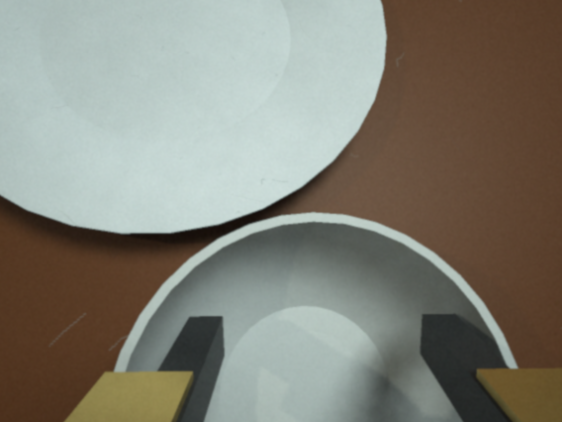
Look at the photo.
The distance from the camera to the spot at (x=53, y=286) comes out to 14.7 centimeters.
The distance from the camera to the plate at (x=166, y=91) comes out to 17.2 centimeters.
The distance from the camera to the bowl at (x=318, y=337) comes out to 14.4 centimeters.
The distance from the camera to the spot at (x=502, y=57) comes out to 19.7 centimeters.
